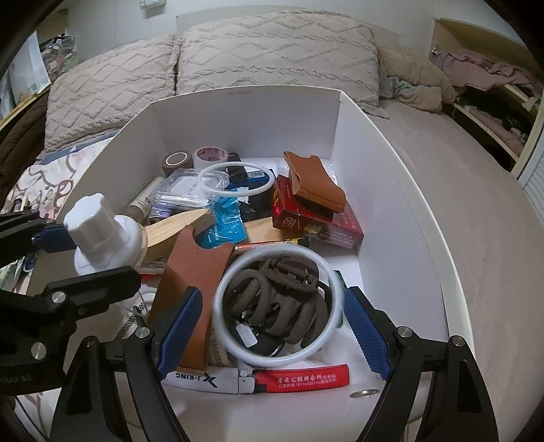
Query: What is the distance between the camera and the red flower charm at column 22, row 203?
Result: I don't see any red flower charm in this image.
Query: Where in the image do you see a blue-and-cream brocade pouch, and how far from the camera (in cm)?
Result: This photo doesn't show any blue-and-cream brocade pouch.
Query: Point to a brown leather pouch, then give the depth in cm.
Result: column 315, row 177, 19.5 cm
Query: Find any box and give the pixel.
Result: column 390, row 163
